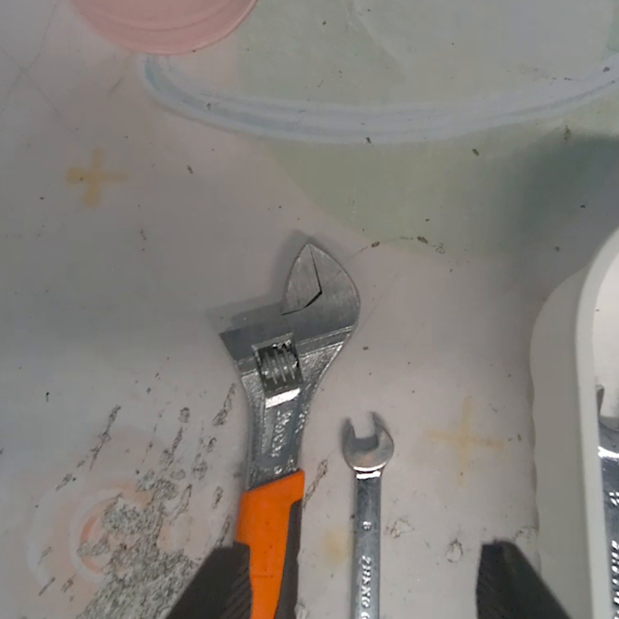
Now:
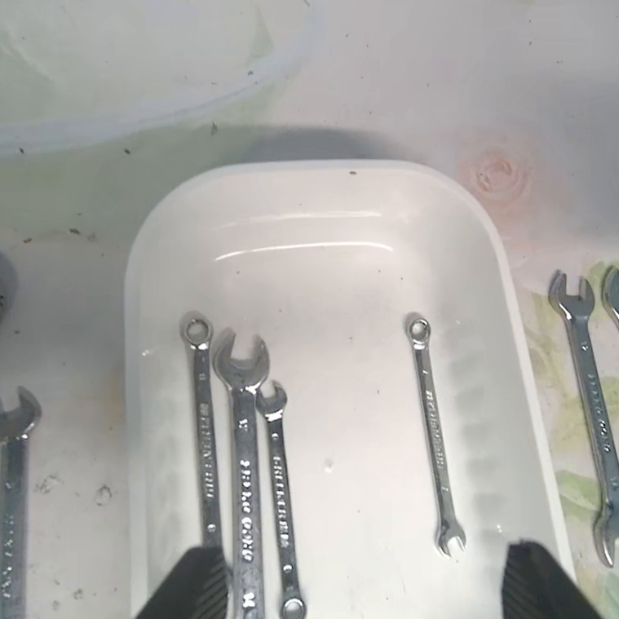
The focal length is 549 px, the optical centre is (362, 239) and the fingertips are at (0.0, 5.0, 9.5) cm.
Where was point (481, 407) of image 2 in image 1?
out of view
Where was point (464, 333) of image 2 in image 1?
out of view
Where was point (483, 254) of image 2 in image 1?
out of view
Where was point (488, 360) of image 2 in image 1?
out of view
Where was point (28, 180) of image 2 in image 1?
[373, 174]
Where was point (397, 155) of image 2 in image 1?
out of view
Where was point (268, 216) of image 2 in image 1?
out of view
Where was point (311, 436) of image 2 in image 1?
out of view
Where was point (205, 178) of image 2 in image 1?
out of view
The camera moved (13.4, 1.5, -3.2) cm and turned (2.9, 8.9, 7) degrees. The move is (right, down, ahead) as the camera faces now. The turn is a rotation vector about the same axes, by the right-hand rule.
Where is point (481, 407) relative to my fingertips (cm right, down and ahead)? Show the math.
In image 1: out of view, so can't triangulate
Estimated depth ≈ 28.1 cm
Right of the camera ≈ 6.1 cm
Down from the camera ≈ 8.0 cm
Offset = (right, down, depth) − fingertips = (6.1, 8.0, 28.1) − (0.0, 5.0, 9.5) = (6.1, 3.0, 18.6) cm
Would the fingertips close on that exact spot? no
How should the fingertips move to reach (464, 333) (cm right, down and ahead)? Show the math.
In image 1: out of view, so can't triangulate
Estimated depth ≈ 29.3 cm
Right of the camera ≈ 5.4 cm
Down from the camera ≈ 4.7 cm
Offset = (right, down, depth) − fingertips = (5.4, 4.7, 29.3) − (0.0, 5.0, 9.5) = (5.4, -0.3, 19.8) cm
Would the fingertips close on that exact spot? no
